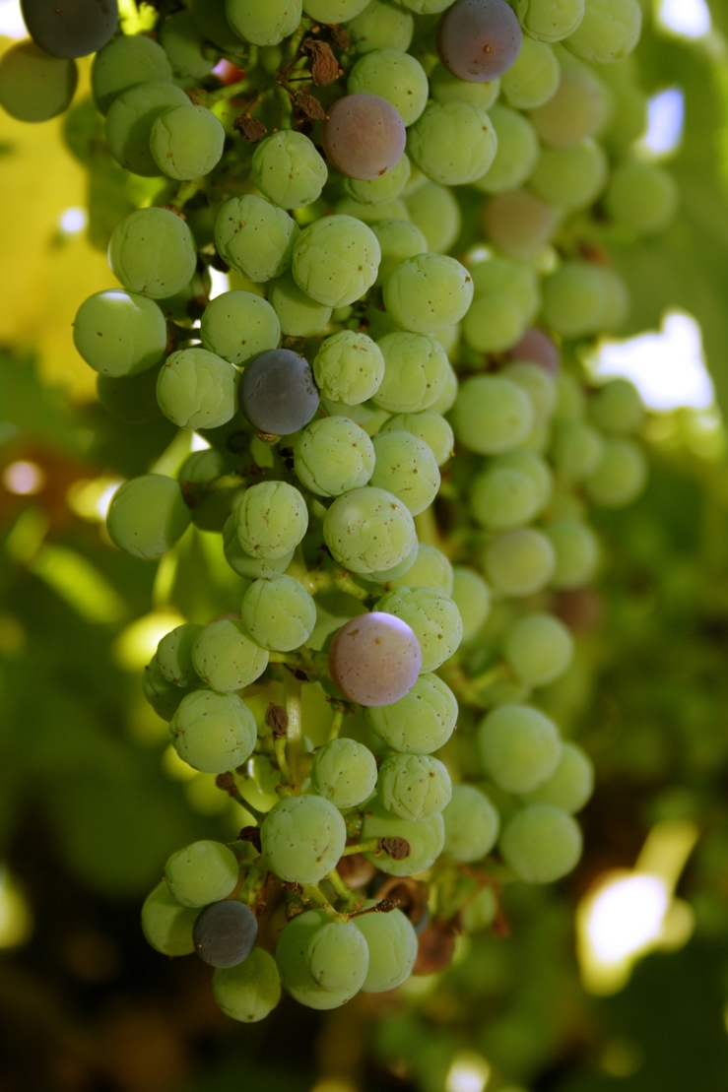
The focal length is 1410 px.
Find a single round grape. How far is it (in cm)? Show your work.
Position in the image: (375, 659)
Edges: (358, 702), (391, 616)
Size in the image = √((391 - 358)² + (702 - 616)²) = 92 px
True size ≈ 1.3 cm
Depth = focal length · true size / size in the image = 1410 · 1.3 / 92 = 19.9 cm
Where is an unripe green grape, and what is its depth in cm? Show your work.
Position in the image: (302, 839)
Edges: (286, 881), (319, 797)
Size in the image = √((319 - 286)² + (881 - 797)²) = 90 px
True size ≈ 1.2 cm
Depth = focal length · true size / size in the image = 1410 · 1.2 / 90 = 18.8 cm
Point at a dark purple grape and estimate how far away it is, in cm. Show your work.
Position in the image: (278, 392)
Edges: (277, 349), (280, 434)
Size in the image = √((280 - 277)² + (434 - 349)²) = 85 px
True size ≈ 1.2 cm
Depth = focal length · true size / size in the image = 1410 · 1.2 / 85 = 19.9 cm
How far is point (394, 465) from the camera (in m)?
0.204
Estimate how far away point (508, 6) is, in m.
0.214
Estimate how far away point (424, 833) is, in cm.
21.1
